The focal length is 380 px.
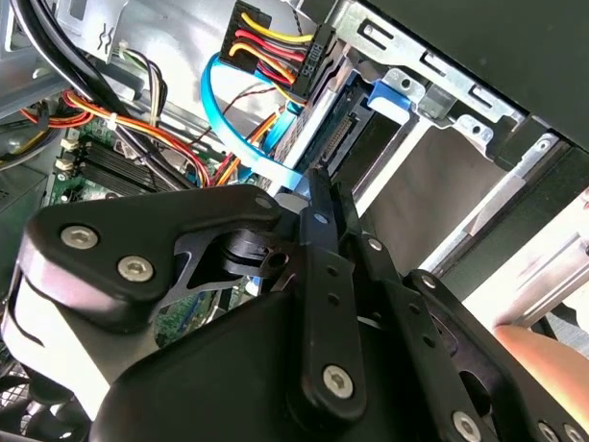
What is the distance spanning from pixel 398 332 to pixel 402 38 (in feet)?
0.31

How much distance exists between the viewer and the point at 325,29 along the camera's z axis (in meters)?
0.13

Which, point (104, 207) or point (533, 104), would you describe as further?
point (533, 104)

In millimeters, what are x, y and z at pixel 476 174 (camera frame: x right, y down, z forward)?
(92, -24, 191)

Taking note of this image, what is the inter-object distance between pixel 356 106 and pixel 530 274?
34.4cm

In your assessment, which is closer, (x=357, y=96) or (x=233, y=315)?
(x=233, y=315)

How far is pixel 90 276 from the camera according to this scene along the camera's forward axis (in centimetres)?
6.7

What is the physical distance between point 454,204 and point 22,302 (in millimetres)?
190

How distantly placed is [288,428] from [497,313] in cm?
43.7

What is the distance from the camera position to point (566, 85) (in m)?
0.13

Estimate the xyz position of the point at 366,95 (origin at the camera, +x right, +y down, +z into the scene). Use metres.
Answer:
(0.029, -0.050, 0.151)

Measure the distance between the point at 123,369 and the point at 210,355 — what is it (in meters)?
0.01

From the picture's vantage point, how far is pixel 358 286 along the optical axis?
10.9 centimetres

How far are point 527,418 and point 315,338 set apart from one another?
1.97 inches

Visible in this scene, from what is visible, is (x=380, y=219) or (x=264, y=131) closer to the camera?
(x=264, y=131)

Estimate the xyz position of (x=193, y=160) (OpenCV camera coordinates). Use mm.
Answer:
(-65, -39, 245)

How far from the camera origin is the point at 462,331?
0.10 meters

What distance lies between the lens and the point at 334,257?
0.10 meters

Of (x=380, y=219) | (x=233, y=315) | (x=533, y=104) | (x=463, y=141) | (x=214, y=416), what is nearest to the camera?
(x=214, y=416)

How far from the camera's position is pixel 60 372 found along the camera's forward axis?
7.3 cm

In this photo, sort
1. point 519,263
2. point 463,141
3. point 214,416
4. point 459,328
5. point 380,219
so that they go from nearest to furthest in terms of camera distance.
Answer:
point 214,416 < point 459,328 < point 463,141 < point 380,219 < point 519,263

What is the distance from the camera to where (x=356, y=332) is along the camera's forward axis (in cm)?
7.8

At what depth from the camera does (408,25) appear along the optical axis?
119 millimetres
